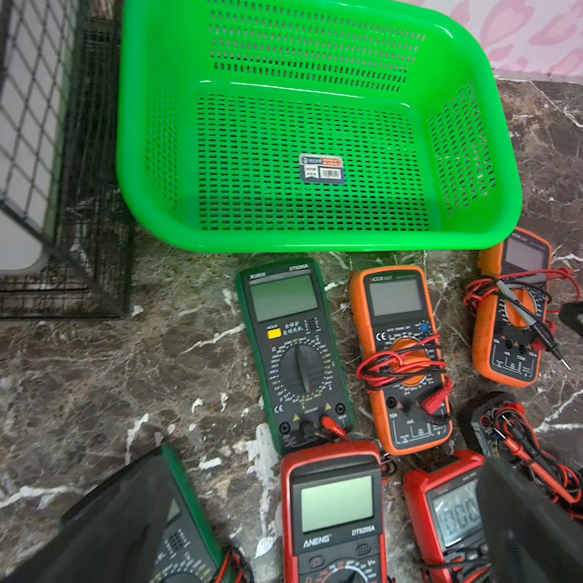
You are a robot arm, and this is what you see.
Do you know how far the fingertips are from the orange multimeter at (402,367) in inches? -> about 9.0 inches
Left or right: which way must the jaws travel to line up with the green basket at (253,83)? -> left
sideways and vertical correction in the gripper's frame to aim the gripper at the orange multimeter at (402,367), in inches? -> 3.0 inches right / 4.4 inches down
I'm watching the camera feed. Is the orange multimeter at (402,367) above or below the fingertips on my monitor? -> above
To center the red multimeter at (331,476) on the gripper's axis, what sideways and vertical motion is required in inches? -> 0.3 inches right / 6.3 inches down
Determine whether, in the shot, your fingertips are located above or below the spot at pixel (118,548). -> above
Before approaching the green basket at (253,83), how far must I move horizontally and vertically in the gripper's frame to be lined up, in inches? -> 3.2 inches left / 4.7 inches up
